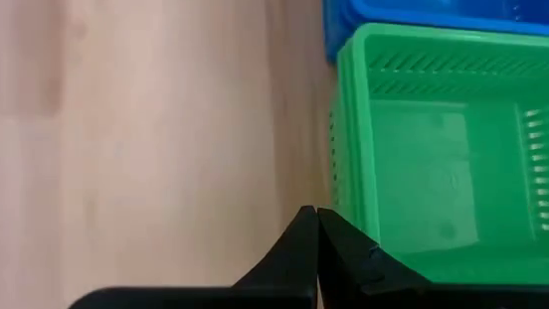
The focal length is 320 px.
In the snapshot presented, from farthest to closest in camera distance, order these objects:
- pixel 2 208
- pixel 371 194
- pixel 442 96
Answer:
1. pixel 442 96
2. pixel 2 208
3. pixel 371 194

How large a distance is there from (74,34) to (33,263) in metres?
0.119

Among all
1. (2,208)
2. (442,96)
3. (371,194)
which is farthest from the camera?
(442,96)

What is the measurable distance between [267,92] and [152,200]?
0.287 feet

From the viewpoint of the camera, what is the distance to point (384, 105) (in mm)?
199

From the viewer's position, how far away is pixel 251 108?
18.9cm

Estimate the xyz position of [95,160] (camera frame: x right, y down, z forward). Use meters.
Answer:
(-0.092, 0.003, 0.169)

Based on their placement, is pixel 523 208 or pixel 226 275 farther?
pixel 523 208

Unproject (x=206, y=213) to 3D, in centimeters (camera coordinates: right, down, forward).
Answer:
(-3.7, 3.2, 17.5)

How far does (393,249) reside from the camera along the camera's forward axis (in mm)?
188

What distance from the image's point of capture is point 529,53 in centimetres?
14.8

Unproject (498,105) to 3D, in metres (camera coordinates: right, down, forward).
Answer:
(0.153, -0.033, 0.213)

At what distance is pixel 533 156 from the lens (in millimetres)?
209

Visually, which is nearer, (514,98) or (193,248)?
(193,248)

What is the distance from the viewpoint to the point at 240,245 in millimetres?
176

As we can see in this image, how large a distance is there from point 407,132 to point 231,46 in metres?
0.120

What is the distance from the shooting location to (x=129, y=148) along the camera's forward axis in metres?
0.173

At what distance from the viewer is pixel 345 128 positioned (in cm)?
13.6

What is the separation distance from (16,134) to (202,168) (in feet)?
0.301

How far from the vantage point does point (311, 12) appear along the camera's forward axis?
0.206 metres

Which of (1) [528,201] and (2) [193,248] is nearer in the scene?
(2) [193,248]

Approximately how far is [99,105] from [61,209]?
0.183 feet

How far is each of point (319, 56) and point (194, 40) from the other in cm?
7.6
